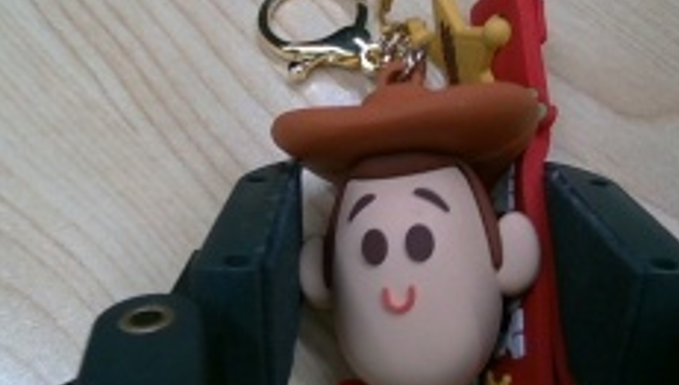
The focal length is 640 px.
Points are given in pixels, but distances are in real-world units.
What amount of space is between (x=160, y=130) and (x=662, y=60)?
103 millimetres

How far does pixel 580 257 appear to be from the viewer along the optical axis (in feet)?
0.26

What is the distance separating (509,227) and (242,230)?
3.6 cm

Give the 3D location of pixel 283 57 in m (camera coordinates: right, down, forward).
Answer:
(-0.011, -0.028, 0.133)

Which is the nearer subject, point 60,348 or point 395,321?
point 395,321

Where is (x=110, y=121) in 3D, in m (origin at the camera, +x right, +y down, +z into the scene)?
(-0.045, -0.014, 0.128)

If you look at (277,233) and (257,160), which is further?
(257,160)

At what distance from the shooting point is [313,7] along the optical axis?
0.14 metres

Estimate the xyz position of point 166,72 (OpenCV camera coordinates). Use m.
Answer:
(-0.035, -0.025, 0.133)

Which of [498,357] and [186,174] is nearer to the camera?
[498,357]

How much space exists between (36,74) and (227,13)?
4.1 centimetres

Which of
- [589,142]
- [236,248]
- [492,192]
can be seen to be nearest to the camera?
[236,248]

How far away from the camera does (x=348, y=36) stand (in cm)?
13.4

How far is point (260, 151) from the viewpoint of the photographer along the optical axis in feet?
0.40

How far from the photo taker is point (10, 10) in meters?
0.14

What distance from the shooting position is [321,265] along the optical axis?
9.0 centimetres

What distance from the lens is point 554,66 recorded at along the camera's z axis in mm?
130

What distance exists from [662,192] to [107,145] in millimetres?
105

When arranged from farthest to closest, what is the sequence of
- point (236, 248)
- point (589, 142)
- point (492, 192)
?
1. point (589, 142)
2. point (492, 192)
3. point (236, 248)

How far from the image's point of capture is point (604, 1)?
0.14 meters

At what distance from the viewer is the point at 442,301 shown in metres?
0.08

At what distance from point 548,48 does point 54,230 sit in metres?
0.10

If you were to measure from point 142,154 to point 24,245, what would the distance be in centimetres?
2.6
